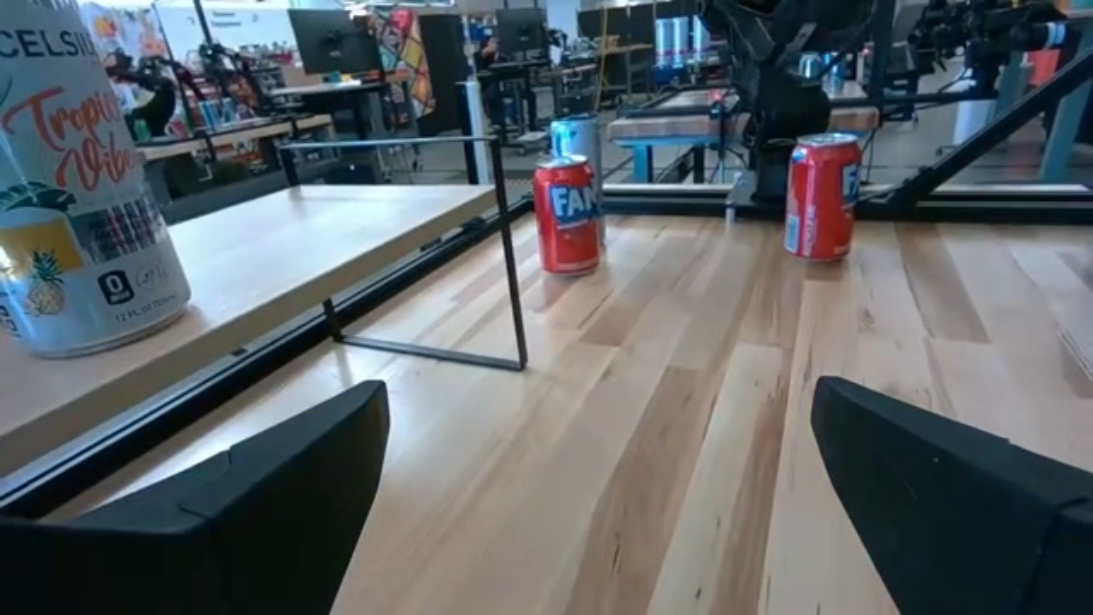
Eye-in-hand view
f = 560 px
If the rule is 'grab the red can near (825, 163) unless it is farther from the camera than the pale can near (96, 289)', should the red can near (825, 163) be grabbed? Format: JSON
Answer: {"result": "no"}
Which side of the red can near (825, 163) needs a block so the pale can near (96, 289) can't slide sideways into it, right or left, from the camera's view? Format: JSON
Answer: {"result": "left"}
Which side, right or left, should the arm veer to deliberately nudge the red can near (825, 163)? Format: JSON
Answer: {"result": "right"}
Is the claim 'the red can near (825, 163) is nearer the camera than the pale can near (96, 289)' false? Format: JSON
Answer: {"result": "yes"}
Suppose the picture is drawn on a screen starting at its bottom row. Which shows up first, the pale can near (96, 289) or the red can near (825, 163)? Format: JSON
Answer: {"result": "the pale can"}
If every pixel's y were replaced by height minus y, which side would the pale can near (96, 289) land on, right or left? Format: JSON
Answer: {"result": "left"}
